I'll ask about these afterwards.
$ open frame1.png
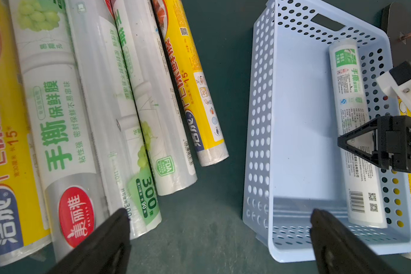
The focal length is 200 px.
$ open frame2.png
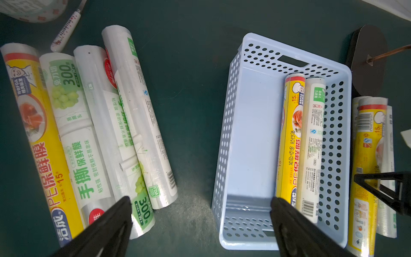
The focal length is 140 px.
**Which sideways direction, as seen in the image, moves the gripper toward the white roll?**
left

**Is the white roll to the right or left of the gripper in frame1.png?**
left

